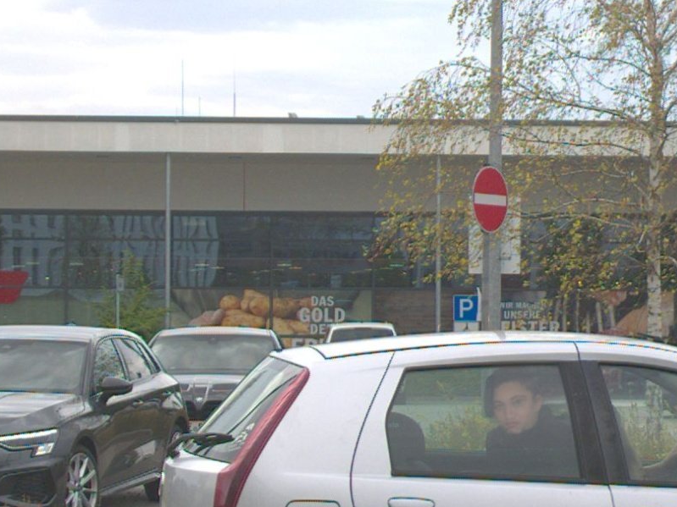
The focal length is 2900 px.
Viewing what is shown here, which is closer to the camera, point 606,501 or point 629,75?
point 606,501

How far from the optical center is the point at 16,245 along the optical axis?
72658 mm

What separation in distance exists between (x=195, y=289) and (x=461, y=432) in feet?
201

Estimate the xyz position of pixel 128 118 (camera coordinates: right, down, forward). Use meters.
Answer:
(-4.93, -3.15, 68.26)

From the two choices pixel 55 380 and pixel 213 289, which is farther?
pixel 213 289

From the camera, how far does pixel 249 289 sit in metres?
72.8

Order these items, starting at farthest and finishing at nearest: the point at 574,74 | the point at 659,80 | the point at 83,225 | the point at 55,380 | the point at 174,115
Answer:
the point at 83,225
the point at 174,115
the point at 574,74
the point at 659,80
the point at 55,380

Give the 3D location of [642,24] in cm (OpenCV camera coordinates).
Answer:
(271, -203, 2584)

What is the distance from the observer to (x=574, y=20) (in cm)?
2937

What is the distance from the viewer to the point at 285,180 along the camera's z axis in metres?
72.9

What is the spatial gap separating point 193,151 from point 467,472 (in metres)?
57.9

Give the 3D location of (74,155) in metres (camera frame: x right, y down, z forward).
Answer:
(-6.56, -2.44, 72.50)

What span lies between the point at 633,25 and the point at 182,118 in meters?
42.7

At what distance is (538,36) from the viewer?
2773cm

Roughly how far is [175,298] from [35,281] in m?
3.51

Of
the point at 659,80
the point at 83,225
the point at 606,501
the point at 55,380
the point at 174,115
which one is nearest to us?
the point at 606,501

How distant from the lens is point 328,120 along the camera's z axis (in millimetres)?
68445

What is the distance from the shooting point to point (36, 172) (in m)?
72.7

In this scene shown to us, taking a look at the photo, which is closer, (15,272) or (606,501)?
(606,501)

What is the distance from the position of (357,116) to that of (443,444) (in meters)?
57.0

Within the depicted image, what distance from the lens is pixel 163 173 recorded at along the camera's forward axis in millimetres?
72787

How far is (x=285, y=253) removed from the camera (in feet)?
239

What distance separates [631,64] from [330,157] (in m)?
46.0
